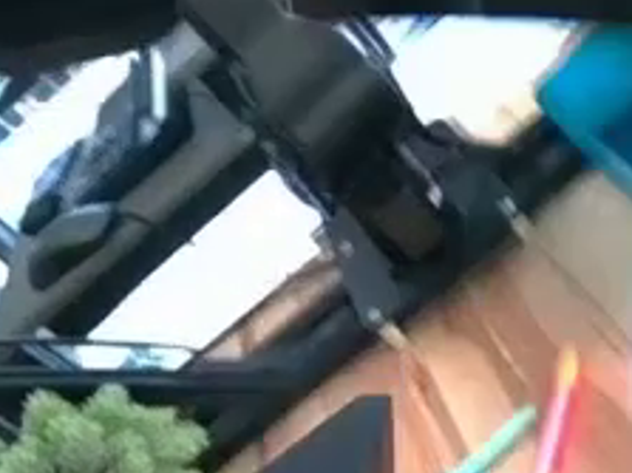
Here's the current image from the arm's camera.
Question: If I'm looking through this camera, how far away is the point at [4, 162]? In centimeters, please.
Answer: ~337.5 centimeters

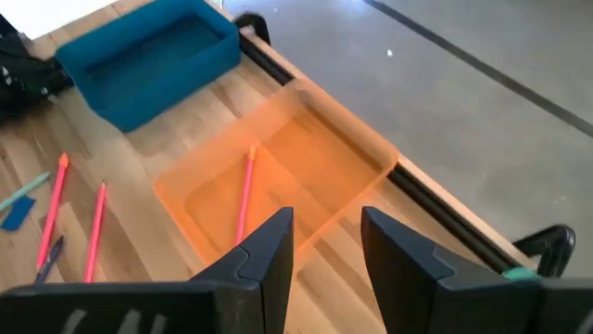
Question: If I'm looking through this camera, how far away is the point at [447, 36]? In centimeters, please.
Answer: ~187.1 centimeters

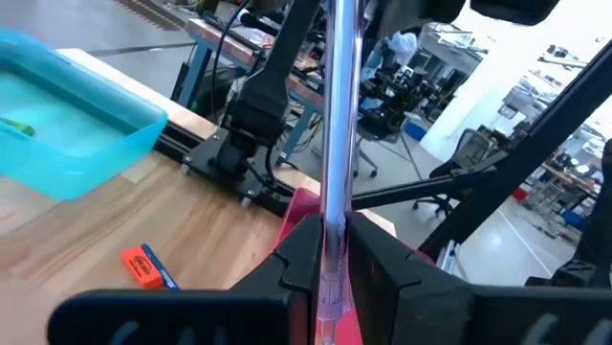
Question: If I'm looking through this camera, how far away is the point at [120, 249]? In centimeters, please.
Answer: ~33.1 centimeters

